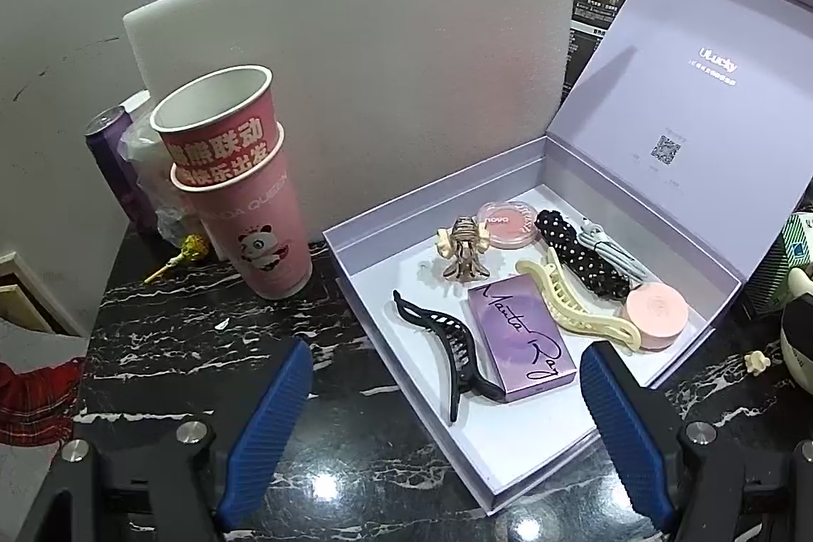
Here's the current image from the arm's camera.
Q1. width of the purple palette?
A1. around 0.050 metres

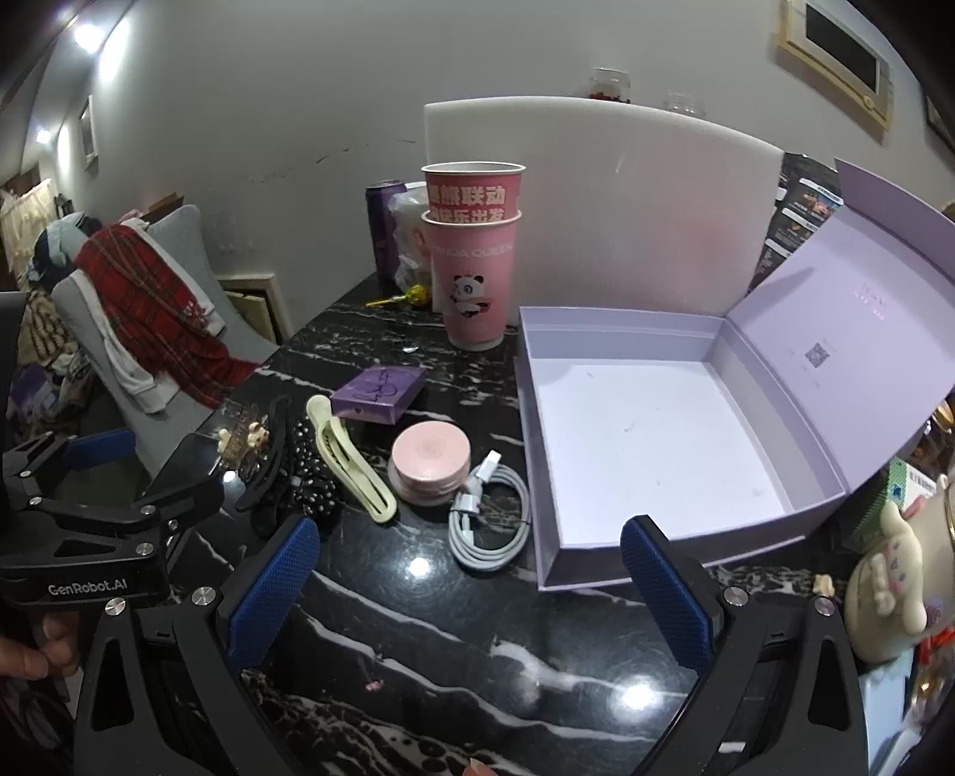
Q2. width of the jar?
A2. around 0.052 metres

